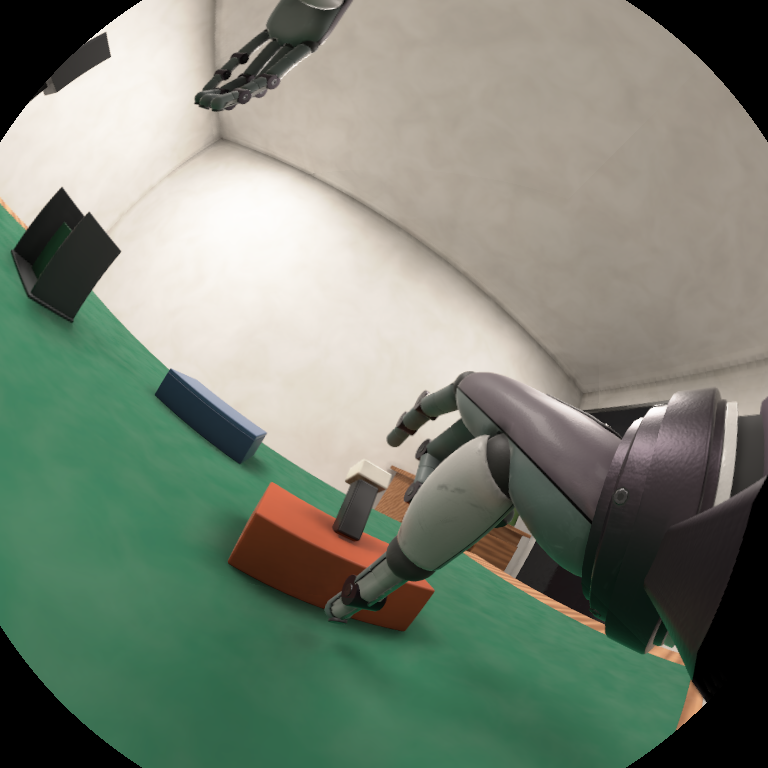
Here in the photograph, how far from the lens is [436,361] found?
238.7cm

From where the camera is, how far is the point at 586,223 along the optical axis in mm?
1374

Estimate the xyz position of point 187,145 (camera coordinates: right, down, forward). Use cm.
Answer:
(-229.3, -278.4, 170.2)

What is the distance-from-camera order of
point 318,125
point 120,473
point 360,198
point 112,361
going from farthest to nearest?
point 360,198
point 318,125
point 112,361
point 120,473

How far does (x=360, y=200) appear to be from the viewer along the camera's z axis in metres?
2.398

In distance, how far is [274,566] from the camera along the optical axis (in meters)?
0.133

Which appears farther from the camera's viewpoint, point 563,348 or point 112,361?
point 563,348

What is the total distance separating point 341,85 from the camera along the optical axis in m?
1.211

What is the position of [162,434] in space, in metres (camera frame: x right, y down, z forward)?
(-0.245, 0.056, 0.229)

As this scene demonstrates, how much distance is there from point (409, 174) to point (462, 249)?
884mm

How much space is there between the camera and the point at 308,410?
2.010 m

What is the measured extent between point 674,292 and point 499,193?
1.661m

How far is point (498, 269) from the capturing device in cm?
231.7

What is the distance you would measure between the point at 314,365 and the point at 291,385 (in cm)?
23.7

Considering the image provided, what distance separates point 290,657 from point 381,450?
6.865ft

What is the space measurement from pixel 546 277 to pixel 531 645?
2609 millimetres

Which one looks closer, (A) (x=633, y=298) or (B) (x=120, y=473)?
(B) (x=120, y=473)

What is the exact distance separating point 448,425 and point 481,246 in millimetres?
1672

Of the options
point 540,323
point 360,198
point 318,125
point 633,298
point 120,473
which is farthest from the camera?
point 540,323

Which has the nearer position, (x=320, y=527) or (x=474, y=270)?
(x=320, y=527)

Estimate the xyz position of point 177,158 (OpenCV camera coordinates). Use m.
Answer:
(-2.407, -2.628, 1.734)

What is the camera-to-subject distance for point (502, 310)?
8.966 feet

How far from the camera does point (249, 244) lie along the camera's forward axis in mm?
2029
